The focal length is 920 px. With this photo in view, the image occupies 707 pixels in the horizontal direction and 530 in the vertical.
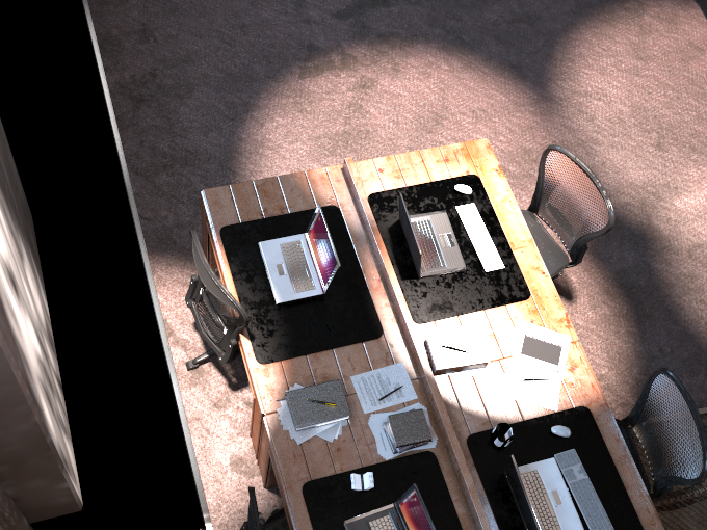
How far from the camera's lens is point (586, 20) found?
7212 mm

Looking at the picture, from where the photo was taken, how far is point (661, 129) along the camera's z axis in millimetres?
6762

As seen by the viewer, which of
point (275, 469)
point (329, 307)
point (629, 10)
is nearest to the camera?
point (275, 469)

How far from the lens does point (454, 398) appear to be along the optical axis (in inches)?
184

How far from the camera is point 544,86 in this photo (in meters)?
6.81

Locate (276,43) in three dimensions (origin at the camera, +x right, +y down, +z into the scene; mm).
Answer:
(-560, -1595, 6700)

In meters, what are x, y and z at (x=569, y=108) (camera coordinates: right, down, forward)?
(1.54, -1.11, 6.74)

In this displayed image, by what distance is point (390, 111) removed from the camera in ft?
21.4

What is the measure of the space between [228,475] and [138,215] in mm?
1799

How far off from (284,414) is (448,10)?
3.83 metres

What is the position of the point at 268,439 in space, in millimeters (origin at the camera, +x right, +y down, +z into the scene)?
(-413, 850, 4452)

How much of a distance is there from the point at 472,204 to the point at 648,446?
161 centimetres

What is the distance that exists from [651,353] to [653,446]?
1108 millimetres

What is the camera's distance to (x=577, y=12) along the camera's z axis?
724 centimetres

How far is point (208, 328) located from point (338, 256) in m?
0.81

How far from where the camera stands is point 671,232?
6308 millimetres

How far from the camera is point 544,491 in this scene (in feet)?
14.6

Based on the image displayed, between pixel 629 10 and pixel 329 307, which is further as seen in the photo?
pixel 629 10

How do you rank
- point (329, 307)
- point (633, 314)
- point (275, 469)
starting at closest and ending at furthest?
1. point (275, 469)
2. point (329, 307)
3. point (633, 314)

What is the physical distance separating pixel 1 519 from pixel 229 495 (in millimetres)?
1316

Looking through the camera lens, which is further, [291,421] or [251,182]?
[251,182]

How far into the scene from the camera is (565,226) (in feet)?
17.9

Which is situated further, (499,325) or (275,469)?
(499,325)
